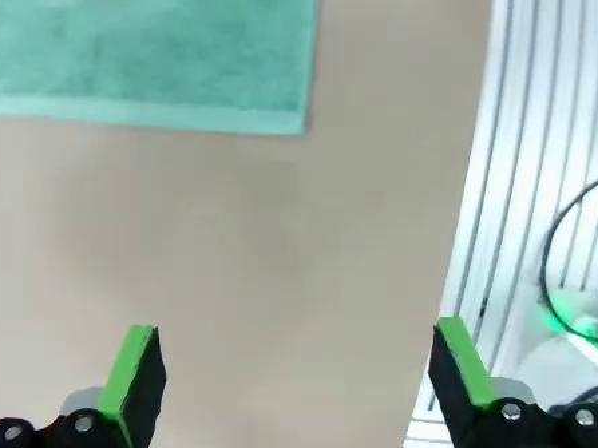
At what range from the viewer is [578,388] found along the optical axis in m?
0.412

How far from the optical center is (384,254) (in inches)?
14.79

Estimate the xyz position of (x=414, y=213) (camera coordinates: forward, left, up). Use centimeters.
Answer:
(36.7, -8.9, 0.8)

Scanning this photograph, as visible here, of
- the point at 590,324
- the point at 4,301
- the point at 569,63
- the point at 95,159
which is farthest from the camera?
the point at 590,324

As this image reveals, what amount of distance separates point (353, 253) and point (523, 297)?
25.4 centimetres

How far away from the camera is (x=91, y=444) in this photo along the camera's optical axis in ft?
0.297

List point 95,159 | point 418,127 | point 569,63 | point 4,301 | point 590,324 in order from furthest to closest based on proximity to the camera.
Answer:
point 590,324 > point 569,63 > point 4,301 > point 95,159 > point 418,127

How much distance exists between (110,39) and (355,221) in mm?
252

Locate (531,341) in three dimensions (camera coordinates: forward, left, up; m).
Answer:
(0.512, -0.270, -0.140)

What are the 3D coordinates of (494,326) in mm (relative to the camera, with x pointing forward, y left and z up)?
(518, -223, -120)

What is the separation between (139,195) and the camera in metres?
0.388

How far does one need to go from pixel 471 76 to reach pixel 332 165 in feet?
0.419

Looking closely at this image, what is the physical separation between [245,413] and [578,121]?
0.457 metres

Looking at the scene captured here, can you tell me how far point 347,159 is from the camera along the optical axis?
365mm

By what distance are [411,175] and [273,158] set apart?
0.349 ft

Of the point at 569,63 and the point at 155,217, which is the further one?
the point at 569,63

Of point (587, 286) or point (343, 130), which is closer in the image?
point (343, 130)

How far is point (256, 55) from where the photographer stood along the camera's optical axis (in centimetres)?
35.6

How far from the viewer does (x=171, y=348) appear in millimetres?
412

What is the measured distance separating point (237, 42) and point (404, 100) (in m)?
0.136

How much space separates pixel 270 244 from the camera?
38.4 cm

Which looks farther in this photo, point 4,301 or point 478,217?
point 478,217

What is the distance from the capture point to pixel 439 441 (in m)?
0.549
